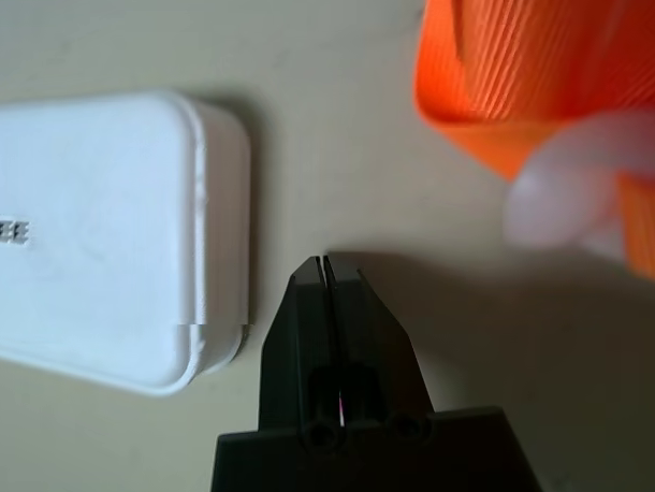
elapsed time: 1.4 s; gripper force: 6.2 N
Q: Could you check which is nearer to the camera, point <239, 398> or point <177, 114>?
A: point <177, 114>
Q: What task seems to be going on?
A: A gripper is positioned over a flat surface near some objects, but the exact task isn't clear.
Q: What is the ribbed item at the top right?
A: It looks like an orange strap or band of ribbed material, though only part of it is in view.
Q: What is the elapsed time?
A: The elapsed time is 1.4 s.
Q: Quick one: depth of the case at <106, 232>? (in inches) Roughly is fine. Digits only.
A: 5
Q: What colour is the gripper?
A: The gripper is black.
